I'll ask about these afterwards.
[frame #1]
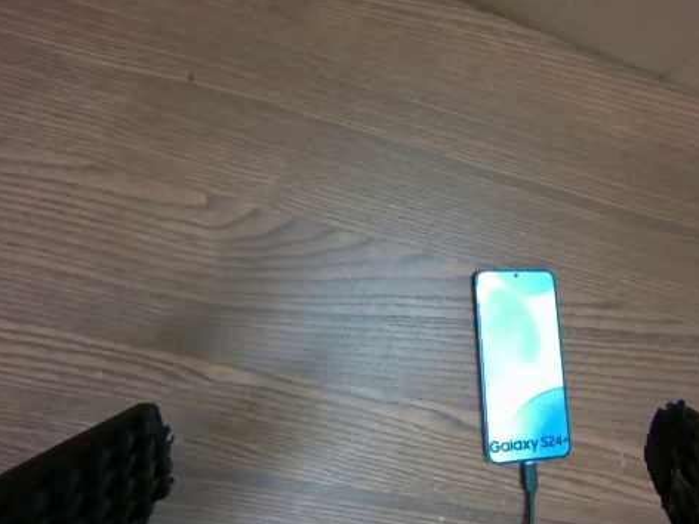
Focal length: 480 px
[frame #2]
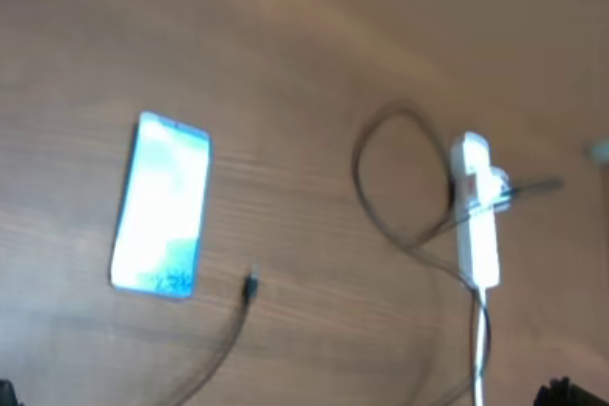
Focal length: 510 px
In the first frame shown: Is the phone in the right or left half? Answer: right
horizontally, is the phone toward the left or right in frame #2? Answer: left
